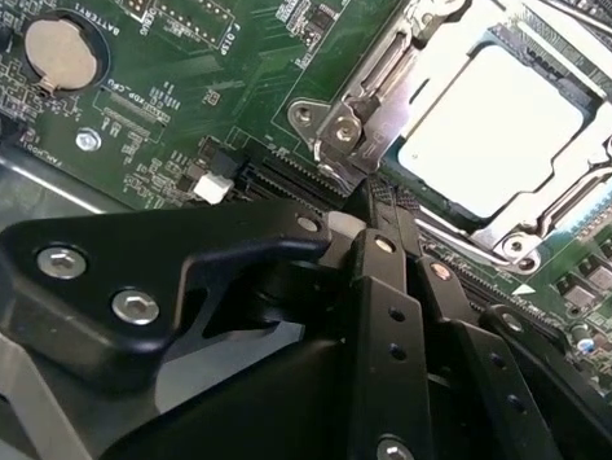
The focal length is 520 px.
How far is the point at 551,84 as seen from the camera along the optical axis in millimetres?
136

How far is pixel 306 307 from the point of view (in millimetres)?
111

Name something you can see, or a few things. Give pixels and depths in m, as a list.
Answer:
- cpu cover (390,74): 0.142 m

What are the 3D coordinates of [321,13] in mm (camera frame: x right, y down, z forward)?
(4, -59, 140)

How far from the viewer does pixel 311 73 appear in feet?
0.49

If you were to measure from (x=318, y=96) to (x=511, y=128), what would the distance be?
0.06 metres

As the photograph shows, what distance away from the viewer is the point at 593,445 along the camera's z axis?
3.48 inches

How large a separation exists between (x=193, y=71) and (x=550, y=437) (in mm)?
131

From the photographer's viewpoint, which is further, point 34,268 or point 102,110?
point 102,110

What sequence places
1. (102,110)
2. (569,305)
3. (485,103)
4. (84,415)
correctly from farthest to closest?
(569,305) > (102,110) > (485,103) > (84,415)

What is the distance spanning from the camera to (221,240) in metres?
0.09

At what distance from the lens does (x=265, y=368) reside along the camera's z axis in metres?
0.08

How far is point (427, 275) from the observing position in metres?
0.12

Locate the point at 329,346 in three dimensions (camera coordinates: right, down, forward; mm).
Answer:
(4, 20, 86)

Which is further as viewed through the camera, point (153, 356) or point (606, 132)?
point (606, 132)

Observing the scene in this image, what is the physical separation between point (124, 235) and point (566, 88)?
12.4cm

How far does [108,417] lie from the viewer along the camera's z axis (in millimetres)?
68

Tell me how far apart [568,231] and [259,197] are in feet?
0.34
